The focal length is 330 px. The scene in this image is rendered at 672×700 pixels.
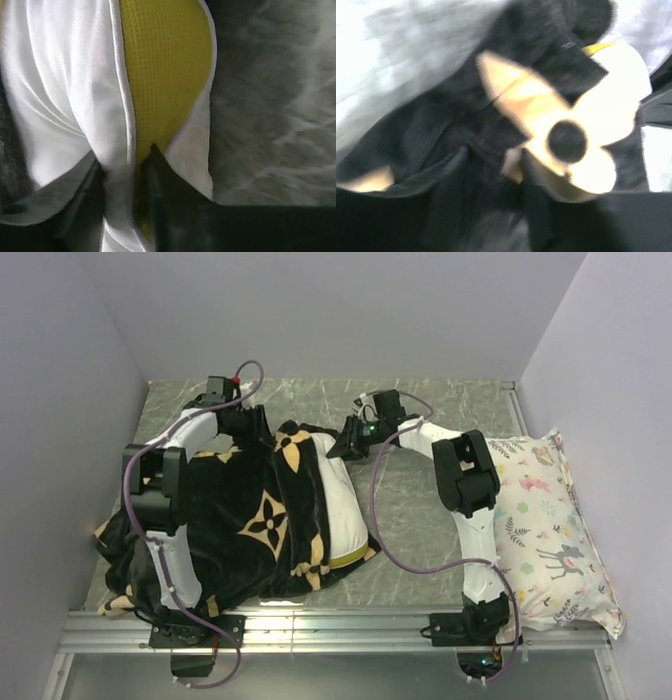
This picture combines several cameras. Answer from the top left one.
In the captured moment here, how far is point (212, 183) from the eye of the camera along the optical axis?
0.189 metres

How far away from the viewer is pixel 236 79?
5.73 inches

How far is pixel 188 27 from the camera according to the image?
0.119 metres

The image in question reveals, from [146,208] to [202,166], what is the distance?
0.142 ft

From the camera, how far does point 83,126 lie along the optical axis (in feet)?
0.377

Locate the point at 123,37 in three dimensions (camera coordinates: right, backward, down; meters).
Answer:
(-0.015, -0.107, -0.030)

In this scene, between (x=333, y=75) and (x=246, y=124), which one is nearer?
(x=333, y=75)

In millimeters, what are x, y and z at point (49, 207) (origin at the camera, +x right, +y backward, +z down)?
(-27, -73, 19)

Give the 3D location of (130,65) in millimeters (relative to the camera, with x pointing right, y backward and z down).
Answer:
(-13, -109, -20)

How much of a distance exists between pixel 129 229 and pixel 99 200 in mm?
20

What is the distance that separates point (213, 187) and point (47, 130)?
9.9 centimetres

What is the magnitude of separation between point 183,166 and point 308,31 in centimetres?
7.1

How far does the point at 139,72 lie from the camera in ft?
0.362

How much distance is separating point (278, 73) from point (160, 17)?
0.163 feet

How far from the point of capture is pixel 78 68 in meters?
0.113

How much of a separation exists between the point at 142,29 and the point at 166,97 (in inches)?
1.02

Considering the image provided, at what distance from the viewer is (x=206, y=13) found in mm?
135

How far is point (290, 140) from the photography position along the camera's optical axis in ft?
0.434

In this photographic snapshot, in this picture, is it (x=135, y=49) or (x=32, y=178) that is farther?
(x=32, y=178)

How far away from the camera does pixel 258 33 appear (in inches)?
4.99
